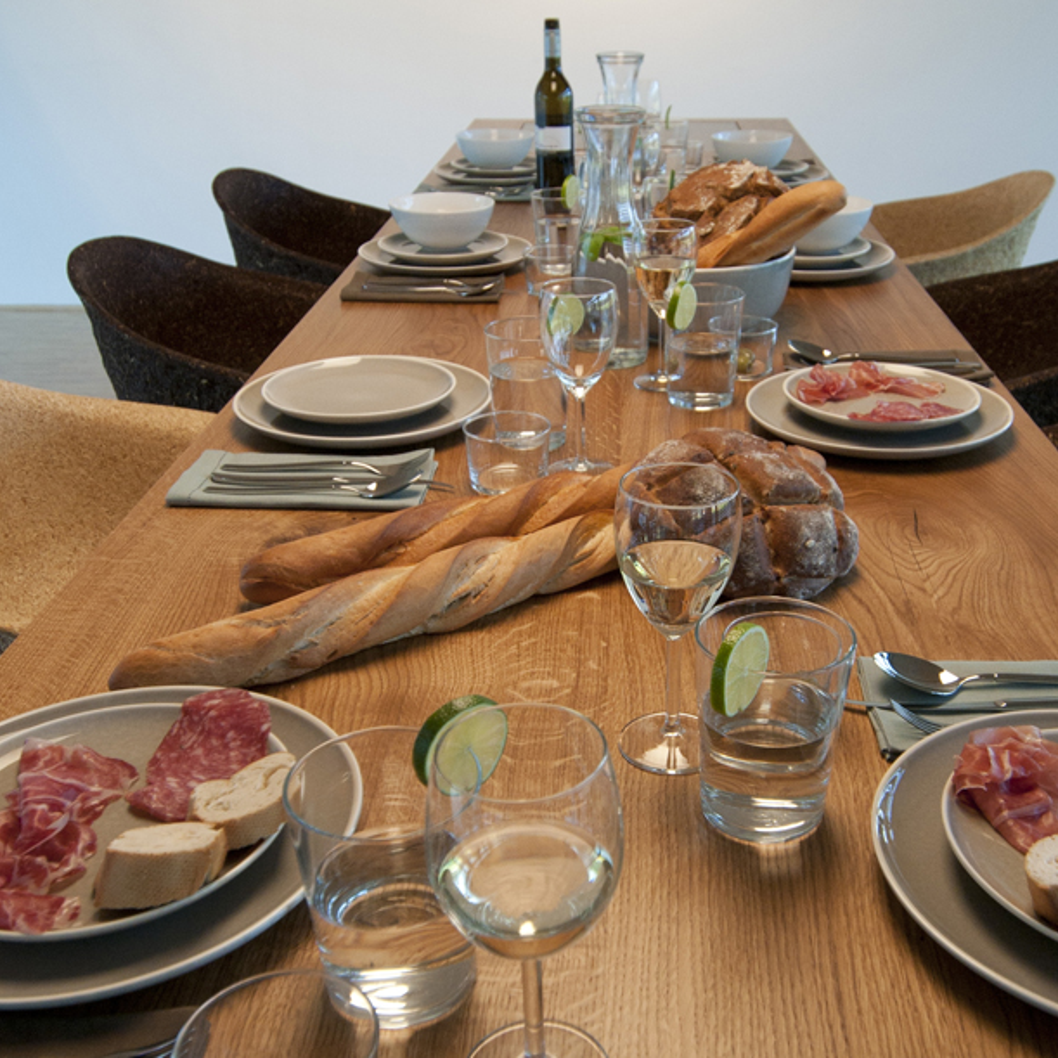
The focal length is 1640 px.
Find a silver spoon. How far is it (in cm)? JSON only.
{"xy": [953, 683], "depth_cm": 93.8}
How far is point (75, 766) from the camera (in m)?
0.85
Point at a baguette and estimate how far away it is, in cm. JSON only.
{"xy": [376, 608], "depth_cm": 98.2}
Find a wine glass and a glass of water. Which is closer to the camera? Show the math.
Wine glass: at (672, 587), depth ≈ 87.8 cm
Glass of water: at (374, 877), depth ≈ 72.9 cm
Comparison: 72.9 < 87.8
Closer: glass of water
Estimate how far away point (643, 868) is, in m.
0.82
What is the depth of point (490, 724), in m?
0.71
